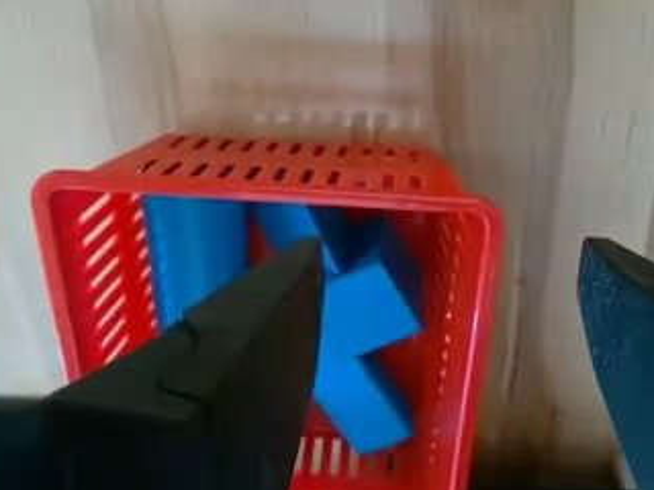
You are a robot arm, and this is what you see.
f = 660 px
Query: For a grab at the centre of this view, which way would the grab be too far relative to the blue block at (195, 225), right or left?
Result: Right
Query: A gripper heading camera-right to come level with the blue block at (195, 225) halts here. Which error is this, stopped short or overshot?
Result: Overshot
